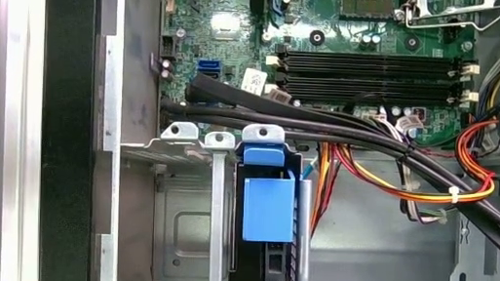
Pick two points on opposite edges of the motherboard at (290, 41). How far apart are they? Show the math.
Real size ~ 24.0 cm
Edges: (162, 35), (472, 50)
Size in the image = sqrt((472 - 162)**2 + (50 - 35)**2) = 310 px
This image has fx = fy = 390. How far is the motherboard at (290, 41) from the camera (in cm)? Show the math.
Distance = focal length * real size / size in the image = 390 * 24.0 / 310 = 30.2 cm
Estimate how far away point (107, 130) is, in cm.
14.7
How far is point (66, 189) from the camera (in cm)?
14.0
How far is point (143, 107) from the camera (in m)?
0.256
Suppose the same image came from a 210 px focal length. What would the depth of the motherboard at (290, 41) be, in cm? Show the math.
Distance = focal length * real size / size in the image = 210 * 24.0 / 310 = 16.3 cm
